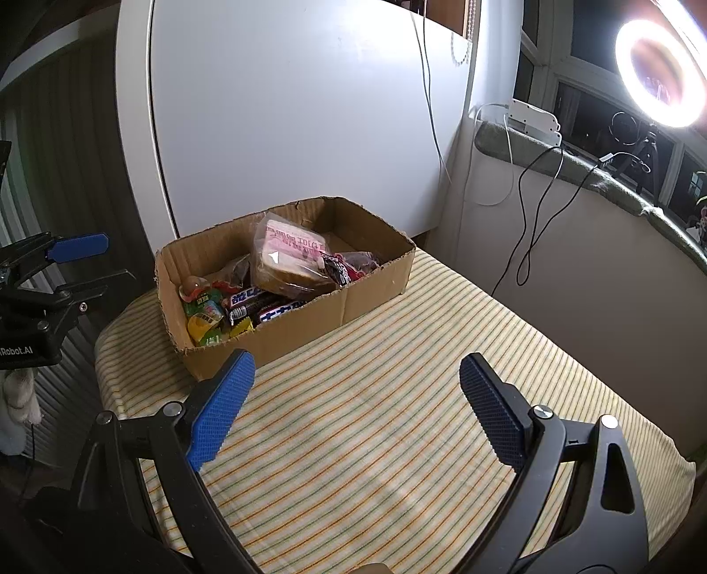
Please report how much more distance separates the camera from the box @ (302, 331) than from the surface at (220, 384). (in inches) 5.9 inches
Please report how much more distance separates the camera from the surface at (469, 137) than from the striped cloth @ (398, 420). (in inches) 13.4 inches
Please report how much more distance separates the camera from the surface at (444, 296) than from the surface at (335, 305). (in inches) 3.4 inches
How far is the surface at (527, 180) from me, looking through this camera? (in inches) 18.7 inches
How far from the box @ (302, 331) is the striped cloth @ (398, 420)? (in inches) 4.4 inches
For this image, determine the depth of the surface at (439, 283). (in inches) 13.3 inches
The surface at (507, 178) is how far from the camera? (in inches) 20.2 inches
